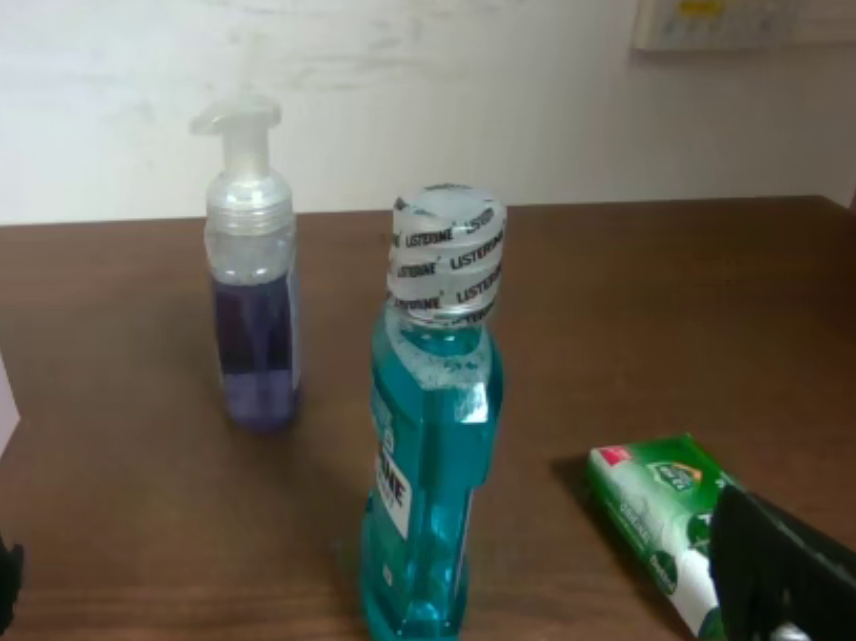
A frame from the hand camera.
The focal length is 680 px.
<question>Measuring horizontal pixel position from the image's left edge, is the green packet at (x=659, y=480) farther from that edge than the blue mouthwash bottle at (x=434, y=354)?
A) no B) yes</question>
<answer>B</answer>
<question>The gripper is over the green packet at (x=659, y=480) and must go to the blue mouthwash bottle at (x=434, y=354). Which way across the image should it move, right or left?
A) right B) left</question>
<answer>B</answer>
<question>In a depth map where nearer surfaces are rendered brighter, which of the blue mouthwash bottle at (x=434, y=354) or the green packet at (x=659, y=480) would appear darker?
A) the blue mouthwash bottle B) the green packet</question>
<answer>B</answer>
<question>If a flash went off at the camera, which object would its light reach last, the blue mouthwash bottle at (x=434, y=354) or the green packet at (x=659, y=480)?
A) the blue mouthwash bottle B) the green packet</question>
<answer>B</answer>
